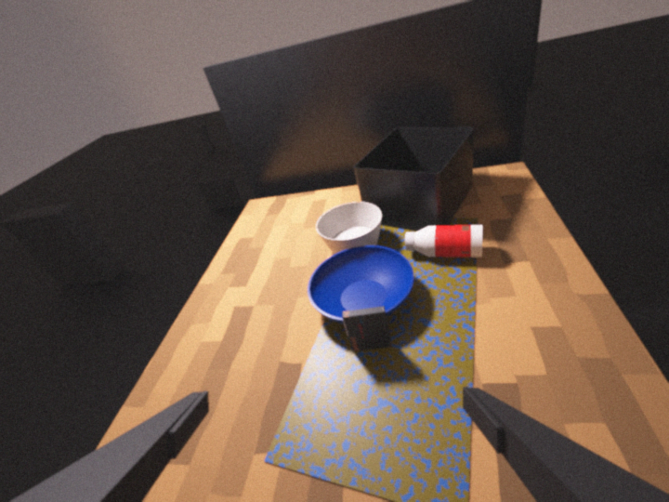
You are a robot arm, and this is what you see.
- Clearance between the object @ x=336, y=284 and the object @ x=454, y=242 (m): 0.03 m
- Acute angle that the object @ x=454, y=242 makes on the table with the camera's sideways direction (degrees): 17°
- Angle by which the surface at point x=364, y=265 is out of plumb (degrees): 56°
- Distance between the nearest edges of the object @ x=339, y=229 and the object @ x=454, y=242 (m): 0.05 m
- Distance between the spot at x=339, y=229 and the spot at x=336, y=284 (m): 0.15 m
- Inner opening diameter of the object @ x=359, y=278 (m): 0.15 m
